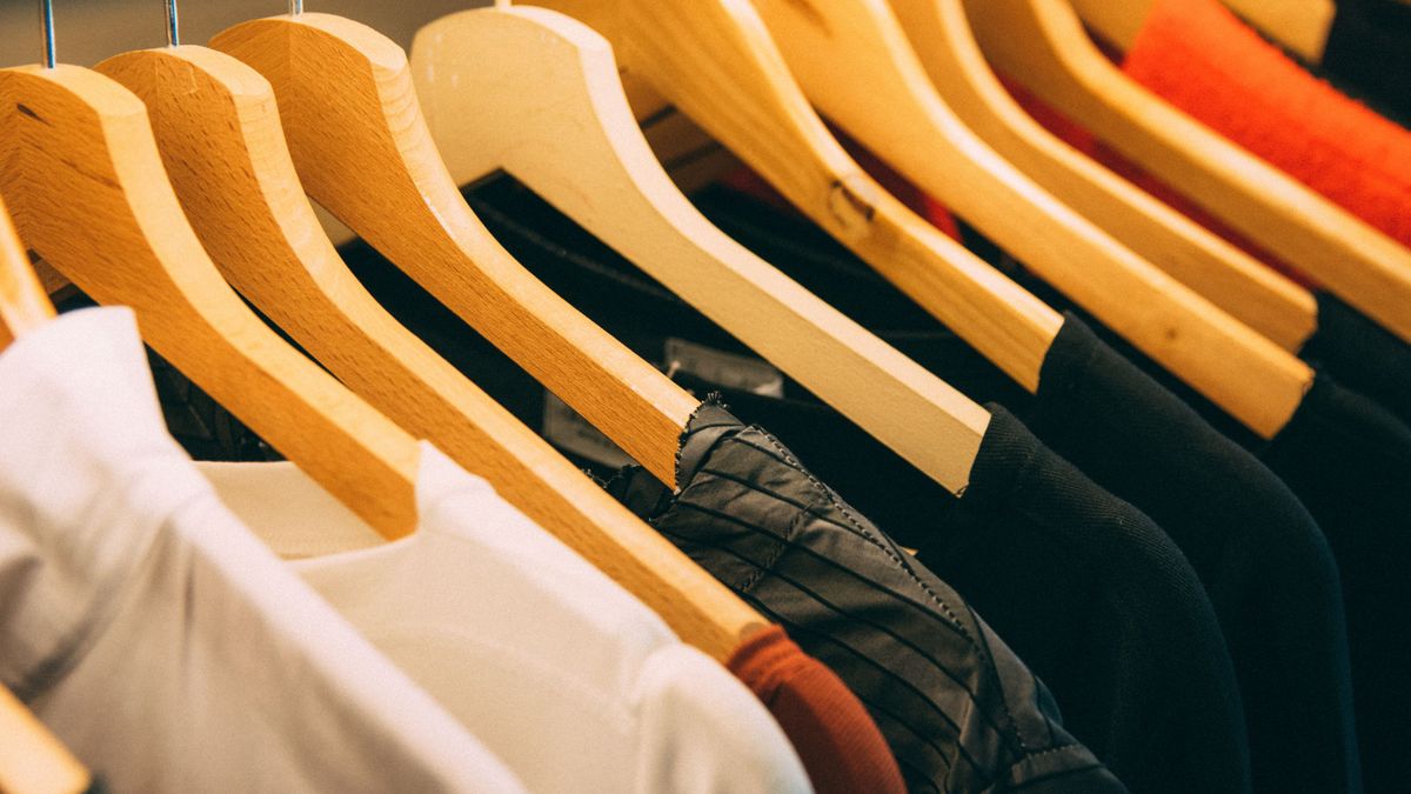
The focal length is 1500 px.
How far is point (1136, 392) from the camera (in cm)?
42.8
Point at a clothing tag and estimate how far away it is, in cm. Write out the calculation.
Position in the image: (724, 367)
Edge pixels: (666, 352), (783, 386)
Size in pixels = sqrt((783 - 666)^2 + (386 - 352)^2) = 122 px
Actual size ≈ 4.3 cm
Depth = focal length * actual size / size in pixels = 1500 * 4.3 / 122 = 52.9 cm
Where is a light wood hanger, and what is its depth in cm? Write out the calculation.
Position in the image: (374, 345)
Edge pixels: (104, 62), (724, 655)
Size in pixels = sqrt((724 - 104)^2 + (655 - 62)^2) = 858 px
Actual size ≈ 21.2 cm
Depth = focal length * actual size / size in pixels = 1500 * 21.2 / 858 = 37.1 cm
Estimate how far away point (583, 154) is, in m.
0.452
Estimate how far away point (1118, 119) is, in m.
0.532
